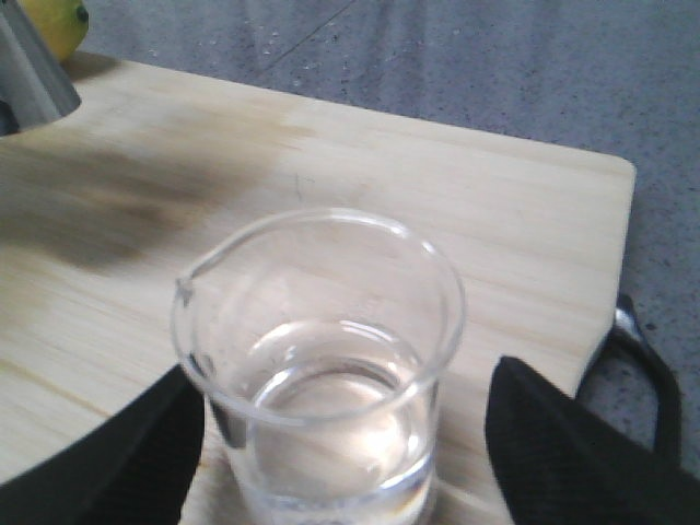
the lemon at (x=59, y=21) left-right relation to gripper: Left
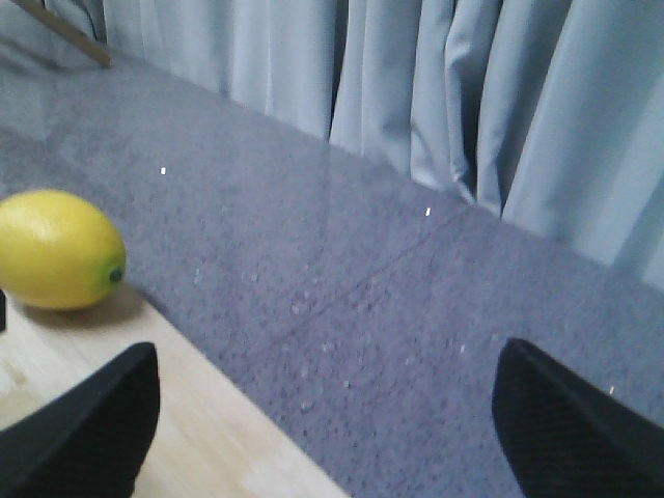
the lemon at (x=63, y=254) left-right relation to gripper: Left
